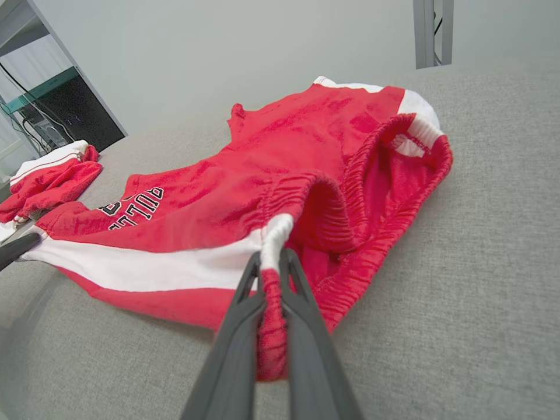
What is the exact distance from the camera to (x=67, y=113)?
1.283 meters

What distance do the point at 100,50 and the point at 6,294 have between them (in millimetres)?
788

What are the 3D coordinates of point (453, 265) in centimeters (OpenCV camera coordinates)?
(8.5, 2.7, 14.4)

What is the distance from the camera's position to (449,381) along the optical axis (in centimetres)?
11.6

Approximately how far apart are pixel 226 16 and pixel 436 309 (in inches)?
27.84

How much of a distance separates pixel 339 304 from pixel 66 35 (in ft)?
3.538

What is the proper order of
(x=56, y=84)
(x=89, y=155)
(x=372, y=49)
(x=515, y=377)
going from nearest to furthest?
(x=515, y=377)
(x=89, y=155)
(x=372, y=49)
(x=56, y=84)

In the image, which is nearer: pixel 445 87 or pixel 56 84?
pixel 445 87

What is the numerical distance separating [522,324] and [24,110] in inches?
67.63

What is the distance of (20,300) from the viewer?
0.867 feet

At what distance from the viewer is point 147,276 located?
18.7cm

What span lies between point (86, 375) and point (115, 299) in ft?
0.168

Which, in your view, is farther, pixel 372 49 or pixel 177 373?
pixel 372 49

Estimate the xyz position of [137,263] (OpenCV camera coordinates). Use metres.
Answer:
(-0.101, 0.038, 0.200)

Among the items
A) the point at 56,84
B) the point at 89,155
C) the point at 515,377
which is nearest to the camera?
the point at 515,377

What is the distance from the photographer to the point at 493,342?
0.118 m

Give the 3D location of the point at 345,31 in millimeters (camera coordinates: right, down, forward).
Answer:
(129, -356, 575)

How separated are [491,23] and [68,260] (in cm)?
70.4

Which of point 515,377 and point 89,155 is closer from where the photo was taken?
point 515,377

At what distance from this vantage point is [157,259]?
194 millimetres

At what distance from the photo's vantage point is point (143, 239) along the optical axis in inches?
8.40

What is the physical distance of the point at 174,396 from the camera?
0.151 meters

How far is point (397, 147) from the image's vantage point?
184mm
